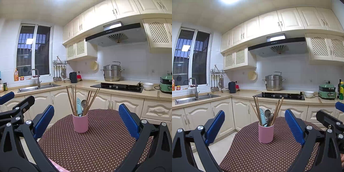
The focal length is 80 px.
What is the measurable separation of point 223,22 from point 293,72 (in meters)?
1.76

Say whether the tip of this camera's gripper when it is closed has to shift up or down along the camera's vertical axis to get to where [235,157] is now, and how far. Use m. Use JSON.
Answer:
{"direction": "down", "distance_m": 0.265}

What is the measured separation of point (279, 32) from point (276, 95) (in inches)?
37.23

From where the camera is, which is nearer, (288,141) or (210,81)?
(288,141)

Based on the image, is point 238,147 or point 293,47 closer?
point 238,147

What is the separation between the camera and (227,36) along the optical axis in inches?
61.56

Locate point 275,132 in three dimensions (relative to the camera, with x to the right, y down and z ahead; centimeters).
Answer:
(11.4, 28.9, 44.1)

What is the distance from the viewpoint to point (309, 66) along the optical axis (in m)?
1.18

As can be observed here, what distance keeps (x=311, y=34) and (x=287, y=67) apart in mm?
761

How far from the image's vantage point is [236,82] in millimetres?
2032

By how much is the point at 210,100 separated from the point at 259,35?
1264 mm

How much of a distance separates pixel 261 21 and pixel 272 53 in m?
0.67

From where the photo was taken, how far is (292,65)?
1.34 metres

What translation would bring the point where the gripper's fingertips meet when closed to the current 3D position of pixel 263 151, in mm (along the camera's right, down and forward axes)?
(37, 261, 157)

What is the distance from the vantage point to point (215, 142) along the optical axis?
0.96 m

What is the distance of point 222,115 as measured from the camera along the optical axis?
4.05 inches

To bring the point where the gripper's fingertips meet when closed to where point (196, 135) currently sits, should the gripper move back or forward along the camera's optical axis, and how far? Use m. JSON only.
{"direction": "back", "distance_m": 0.074}

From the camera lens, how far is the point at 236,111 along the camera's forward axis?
52.03 inches

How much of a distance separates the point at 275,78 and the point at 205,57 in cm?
154.1

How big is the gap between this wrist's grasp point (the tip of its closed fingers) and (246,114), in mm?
1189

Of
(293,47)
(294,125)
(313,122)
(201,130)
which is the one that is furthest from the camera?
(293,47)

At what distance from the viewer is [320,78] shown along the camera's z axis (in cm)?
107.9

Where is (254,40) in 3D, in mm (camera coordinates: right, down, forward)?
(-47, -808, 1282)

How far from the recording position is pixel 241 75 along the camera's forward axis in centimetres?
193.7

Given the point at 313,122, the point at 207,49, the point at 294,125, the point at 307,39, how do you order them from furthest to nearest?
the point at 207,49, the point at 307,39, the point at 313,122, the point at 294,125

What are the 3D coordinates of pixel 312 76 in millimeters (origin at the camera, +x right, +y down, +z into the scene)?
(930, -173, 1167)
